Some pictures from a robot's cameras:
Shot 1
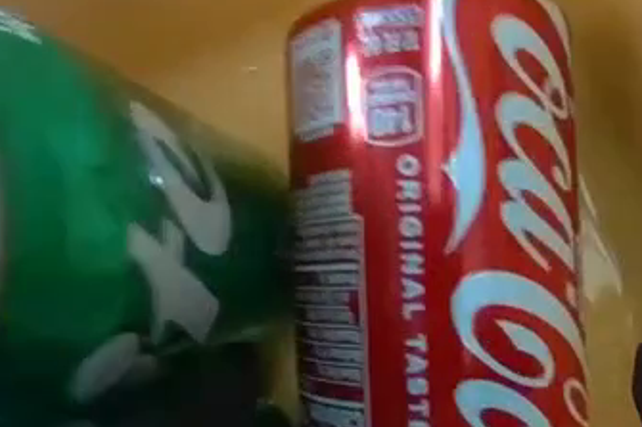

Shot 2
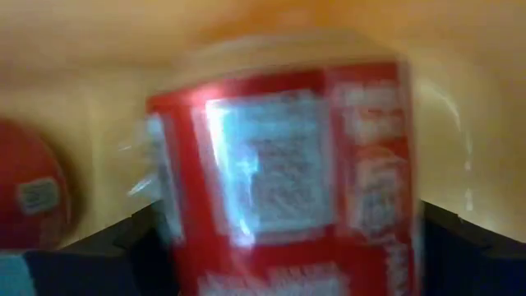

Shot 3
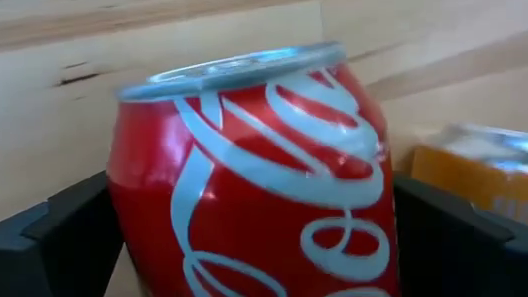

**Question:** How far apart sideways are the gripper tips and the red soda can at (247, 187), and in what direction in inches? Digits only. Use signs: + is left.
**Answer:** 0.2

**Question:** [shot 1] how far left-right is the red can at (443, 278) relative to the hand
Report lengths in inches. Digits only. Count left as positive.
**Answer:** 0.1

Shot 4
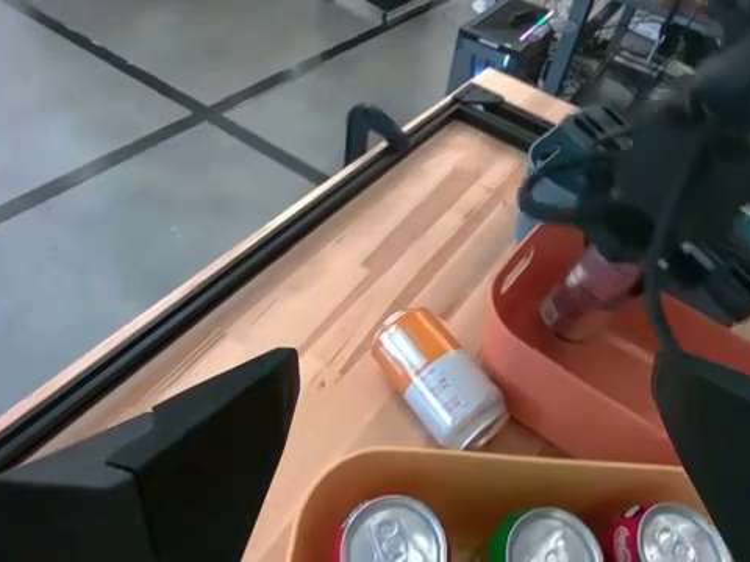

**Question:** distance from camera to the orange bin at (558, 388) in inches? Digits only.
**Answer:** 14.5

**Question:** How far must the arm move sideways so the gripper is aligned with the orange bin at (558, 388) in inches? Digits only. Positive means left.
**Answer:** -3.1

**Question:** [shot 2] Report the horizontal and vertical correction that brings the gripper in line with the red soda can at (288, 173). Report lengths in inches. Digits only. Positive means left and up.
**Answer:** 0.2, 1.3

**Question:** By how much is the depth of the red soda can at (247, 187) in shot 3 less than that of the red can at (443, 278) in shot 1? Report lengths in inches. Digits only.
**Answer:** 1.6

